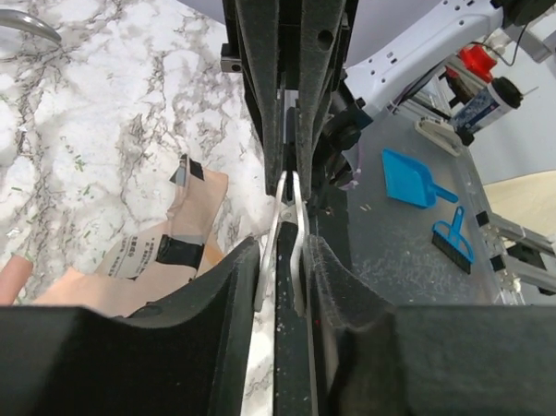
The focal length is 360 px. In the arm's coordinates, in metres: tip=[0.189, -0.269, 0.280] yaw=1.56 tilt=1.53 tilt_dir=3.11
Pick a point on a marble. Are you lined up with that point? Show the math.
Marble: pixel (103, 109)
Going straight down, the gripper lands at: (147, 372)
Offset right in the picture ≈ -0.125 m
Offset up in the picture ≈ 0.287 m
Picture right, in the arm's axes = (cos(yaw), sin(yaw)) = (cos(1.56), sin(1.56)) = (0.011, 1.000)
Picture up, in the arm's axes = (-sin(yaw), cos(yaw)) = (-1.000, 0.011)
Move = offset right · picture right + offset up · picture up = -0.125 · (0.011, 1.000) + 0.287 · (-1.000, 0.011) = (-0.288, -0.122) m
New position = tip + move = (0.189, -0.269) + (-0.288, -0.122) = (-0.099, -0.391) m
Distance to move = √((-0.288)² + (-0.122)²) = 0.313 m
Lined up (within 0.02 m)? 0.313 ≥ 0.02, so no
